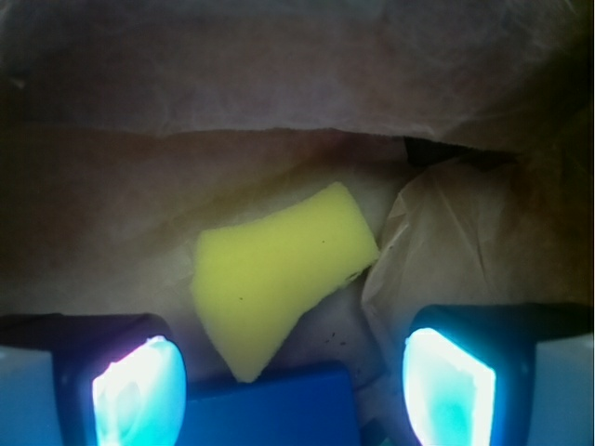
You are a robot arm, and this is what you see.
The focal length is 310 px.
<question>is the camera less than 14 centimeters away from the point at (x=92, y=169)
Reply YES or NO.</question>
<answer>YES</answer>
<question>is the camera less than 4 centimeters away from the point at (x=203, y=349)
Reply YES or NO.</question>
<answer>NO</answer>
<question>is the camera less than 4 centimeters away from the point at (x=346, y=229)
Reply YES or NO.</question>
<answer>NO</answer>
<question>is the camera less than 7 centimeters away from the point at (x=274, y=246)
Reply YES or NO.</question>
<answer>NO</answer>
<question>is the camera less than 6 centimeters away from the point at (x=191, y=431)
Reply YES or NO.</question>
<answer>NO</answer>
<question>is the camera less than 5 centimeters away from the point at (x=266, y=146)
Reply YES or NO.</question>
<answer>NO</answer>
